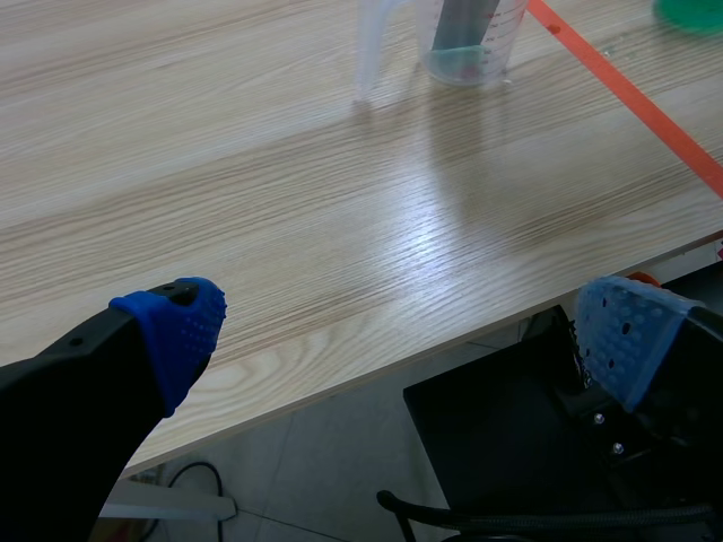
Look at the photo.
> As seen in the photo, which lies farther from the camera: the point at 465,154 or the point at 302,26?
point at 302,26
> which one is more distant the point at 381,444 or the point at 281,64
point at 381,444
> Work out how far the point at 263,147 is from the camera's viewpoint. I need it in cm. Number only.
34.1
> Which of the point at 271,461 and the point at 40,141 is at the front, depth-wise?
point at 40,141
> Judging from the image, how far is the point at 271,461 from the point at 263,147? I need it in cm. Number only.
70.0
